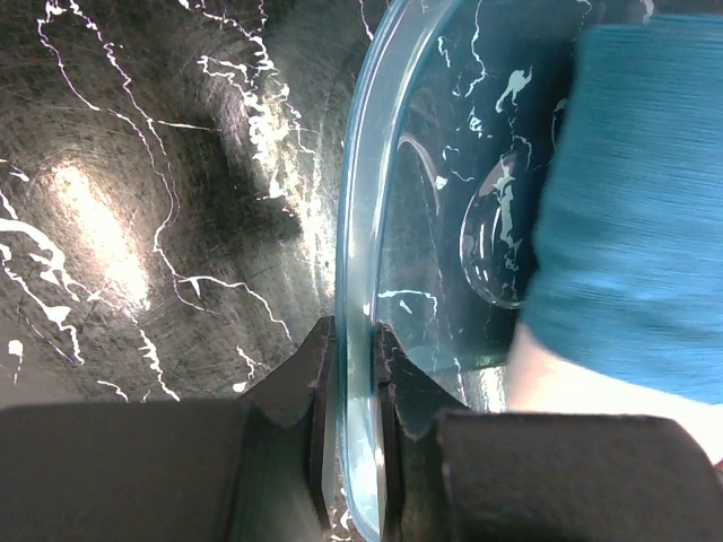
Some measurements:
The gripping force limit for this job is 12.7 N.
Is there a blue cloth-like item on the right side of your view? Yes, there is a blue ribbed cloth-like item on the right.
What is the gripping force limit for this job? 12.7 N
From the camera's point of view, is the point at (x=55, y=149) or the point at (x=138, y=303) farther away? point at (x=138, y=303)
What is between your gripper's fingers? The rim of a clear, see-through piece of dishware or a container is between my fingers.
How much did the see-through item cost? I can't tell its price from a photo.
